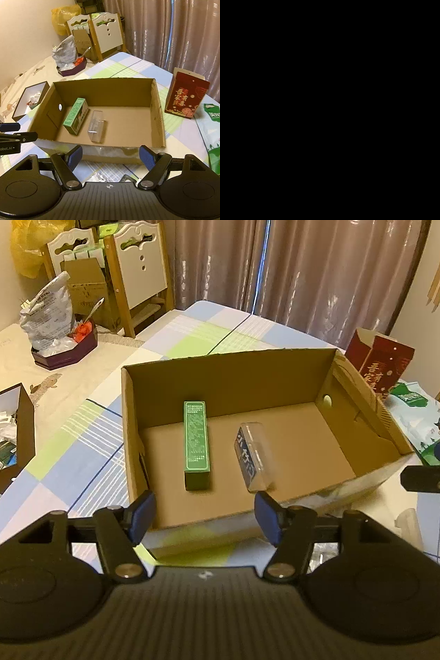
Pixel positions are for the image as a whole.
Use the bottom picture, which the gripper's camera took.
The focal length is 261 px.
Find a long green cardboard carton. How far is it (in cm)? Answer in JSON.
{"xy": [196, 443], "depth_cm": 33.4}
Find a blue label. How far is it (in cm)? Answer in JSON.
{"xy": [246, 457], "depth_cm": 34.6}
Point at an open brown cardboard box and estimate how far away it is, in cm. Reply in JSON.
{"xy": [245, 377], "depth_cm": 37.7}
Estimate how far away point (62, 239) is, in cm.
91.3
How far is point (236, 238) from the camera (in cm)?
119.0
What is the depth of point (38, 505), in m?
0.314
